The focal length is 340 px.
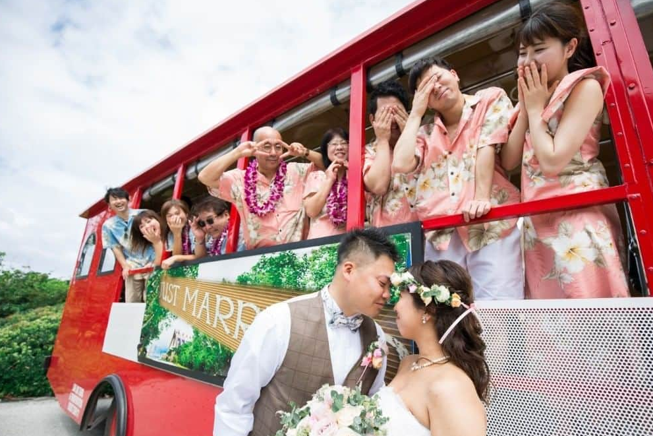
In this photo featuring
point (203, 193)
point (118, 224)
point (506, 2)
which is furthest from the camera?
point (203, 193)

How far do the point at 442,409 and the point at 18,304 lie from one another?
17279 mm

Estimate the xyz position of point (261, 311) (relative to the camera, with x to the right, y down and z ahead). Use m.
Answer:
(-0.36, 0.52, 1.93)

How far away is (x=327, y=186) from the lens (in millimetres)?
2035

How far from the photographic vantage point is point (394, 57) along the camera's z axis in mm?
1948

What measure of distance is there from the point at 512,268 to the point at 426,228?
38 centimetres

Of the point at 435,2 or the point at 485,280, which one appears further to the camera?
the point at 435,2

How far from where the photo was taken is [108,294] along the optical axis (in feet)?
13.0

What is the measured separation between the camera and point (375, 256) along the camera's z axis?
1370mm

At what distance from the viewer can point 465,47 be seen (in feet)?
5.58

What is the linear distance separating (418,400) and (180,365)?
1.85m

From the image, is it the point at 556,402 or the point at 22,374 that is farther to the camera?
the point at 22,374

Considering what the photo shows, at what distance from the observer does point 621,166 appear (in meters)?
1.13

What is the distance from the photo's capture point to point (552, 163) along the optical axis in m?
1.23

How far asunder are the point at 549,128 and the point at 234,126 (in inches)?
91.8

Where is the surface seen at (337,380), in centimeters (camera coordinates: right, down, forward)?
(5, 64, 134)

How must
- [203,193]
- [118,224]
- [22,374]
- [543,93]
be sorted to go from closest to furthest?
[543,93], [118,224], [203,193], [22,374]

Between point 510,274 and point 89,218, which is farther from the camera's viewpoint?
point 89,218

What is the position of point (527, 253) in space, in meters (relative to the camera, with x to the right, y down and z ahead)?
(0.83, 0.15, 1.39)

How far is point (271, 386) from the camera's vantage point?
135cm

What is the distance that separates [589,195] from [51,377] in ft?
23.2

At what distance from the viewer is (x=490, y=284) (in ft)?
4.57

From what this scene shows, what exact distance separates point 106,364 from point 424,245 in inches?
143
